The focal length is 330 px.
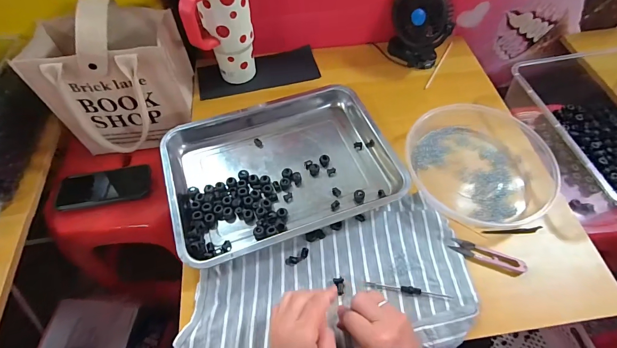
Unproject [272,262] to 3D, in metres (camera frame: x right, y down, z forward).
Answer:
(-0.052, 0.126, 0.471)

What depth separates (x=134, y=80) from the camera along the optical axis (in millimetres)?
531

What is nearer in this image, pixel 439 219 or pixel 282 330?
pixel 282 330

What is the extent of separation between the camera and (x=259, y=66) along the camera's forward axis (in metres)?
0.74

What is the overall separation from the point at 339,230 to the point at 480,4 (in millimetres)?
576

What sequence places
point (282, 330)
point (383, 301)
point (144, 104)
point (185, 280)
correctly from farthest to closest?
point (144, 104)
point (185, 280)
point (383, 301)
point (282, 330)

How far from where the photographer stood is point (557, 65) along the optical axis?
0.74 m

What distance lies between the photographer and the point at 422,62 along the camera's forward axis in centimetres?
67.7

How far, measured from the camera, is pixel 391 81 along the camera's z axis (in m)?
0.68

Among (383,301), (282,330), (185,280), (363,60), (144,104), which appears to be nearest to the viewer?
(282,330)

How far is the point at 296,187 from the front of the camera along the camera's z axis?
533 mm

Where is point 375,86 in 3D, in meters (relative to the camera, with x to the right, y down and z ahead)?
(0.136, -0.176, 0.670)

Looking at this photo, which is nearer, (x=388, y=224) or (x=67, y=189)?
(x=388, y=224)

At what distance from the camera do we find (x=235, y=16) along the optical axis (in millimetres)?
550

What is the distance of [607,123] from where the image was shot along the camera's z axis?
671 millimetres

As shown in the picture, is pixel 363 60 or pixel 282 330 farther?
pixel 363 60

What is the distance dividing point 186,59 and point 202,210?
336 millimetres

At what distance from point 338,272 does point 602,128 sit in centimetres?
62.3

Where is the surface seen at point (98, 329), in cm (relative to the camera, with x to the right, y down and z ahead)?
(-48.4, 35.7, 76.3)

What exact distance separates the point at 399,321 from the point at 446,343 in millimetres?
95

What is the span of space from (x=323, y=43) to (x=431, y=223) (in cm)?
46.6

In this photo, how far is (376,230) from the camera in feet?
1.63

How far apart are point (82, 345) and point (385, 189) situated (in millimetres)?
762
